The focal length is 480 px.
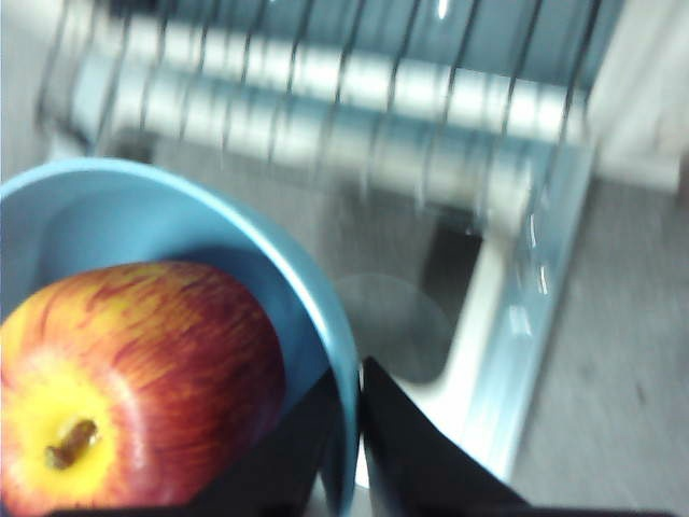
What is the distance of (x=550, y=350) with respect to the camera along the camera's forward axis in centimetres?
23.7

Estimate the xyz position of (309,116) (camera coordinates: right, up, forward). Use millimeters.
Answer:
(-26, 83, 287)

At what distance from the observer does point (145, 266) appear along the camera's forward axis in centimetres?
11.7

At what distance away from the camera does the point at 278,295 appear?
5.55 inches

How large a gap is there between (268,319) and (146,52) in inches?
9.33

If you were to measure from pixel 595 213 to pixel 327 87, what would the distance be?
0.151 m

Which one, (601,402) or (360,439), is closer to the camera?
(360,439)

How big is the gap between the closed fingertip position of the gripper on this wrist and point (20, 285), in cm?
9.4

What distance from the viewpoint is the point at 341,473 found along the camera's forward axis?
9.6cm

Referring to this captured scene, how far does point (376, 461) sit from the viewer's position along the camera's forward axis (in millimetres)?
94

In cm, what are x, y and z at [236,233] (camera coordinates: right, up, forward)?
(-3.2, 0.6, 13.1)

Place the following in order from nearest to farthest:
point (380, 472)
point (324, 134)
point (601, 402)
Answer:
point (380, 472) < point (601, 402) < point (324, 134)

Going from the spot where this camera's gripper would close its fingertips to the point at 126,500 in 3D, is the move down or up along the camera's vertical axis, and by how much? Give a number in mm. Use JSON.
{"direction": "down", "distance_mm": 18}

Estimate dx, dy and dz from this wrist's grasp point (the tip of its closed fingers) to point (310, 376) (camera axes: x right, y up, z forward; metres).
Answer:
(-0.013, -0.005, 0.018)

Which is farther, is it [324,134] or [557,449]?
[324,134]

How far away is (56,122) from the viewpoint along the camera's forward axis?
1.129ft

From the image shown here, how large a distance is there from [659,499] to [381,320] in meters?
0.149

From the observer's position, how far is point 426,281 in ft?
0.845

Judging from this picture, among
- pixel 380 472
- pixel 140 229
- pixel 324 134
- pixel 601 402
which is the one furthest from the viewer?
pixel 324 134

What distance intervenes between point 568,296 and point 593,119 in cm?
9.3

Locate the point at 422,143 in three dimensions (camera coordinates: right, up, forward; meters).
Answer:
(0.038, 0.062, 0.266)

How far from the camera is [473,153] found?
0.258 metres

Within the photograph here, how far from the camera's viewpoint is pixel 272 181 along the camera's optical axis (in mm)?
290

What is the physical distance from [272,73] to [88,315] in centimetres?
20.4

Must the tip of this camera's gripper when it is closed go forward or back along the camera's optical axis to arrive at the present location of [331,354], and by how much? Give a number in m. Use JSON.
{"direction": "back", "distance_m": 0.034}

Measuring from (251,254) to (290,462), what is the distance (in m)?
0.071

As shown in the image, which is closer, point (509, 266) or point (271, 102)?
point (509, 266)
